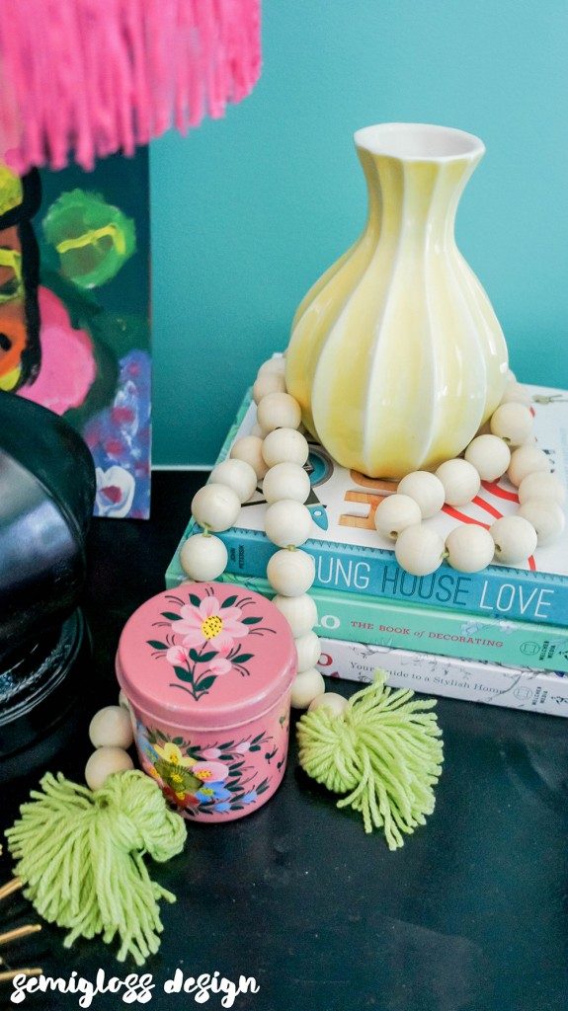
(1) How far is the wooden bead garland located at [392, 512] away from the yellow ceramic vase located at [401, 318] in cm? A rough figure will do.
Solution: 11 centimetres
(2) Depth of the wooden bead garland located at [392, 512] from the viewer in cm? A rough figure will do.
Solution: 71 centimetres
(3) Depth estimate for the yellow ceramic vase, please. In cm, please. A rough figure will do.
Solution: 72 centimetres
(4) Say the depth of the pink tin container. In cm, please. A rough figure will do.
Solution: 64 centimetres
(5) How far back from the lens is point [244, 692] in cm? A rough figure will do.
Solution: 65 centimetres
